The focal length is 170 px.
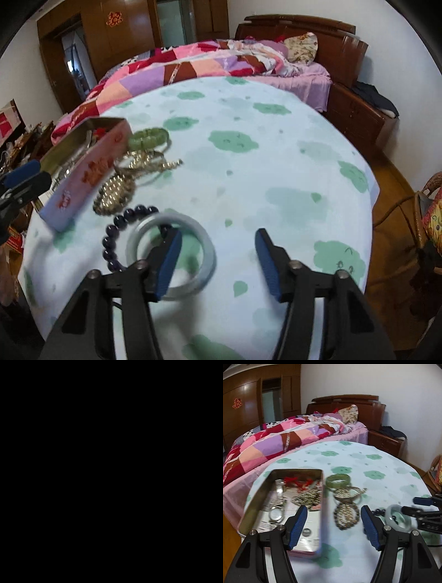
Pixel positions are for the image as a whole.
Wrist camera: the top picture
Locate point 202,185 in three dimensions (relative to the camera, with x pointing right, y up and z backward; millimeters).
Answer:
(-14, 4, -185)

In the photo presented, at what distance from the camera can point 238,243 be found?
140mm

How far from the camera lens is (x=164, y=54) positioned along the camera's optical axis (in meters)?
0.850

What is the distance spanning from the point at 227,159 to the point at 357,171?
17.7cm

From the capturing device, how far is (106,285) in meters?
0.060

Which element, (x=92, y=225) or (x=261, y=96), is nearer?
(x=92, y=225)

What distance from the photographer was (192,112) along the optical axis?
0.290 m

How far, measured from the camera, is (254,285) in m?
0.113

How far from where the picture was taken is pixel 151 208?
0.162 m

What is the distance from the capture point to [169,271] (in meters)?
0.083

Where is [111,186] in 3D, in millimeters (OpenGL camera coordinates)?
(-133, 4, -186)

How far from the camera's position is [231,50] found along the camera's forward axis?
939mm

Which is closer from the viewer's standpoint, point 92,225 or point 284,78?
point 92,225

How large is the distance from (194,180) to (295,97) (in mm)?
303

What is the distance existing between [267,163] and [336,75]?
144.2cm

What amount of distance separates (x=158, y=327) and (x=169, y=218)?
0.310 feet

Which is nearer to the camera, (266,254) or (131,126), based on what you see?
(266,254)
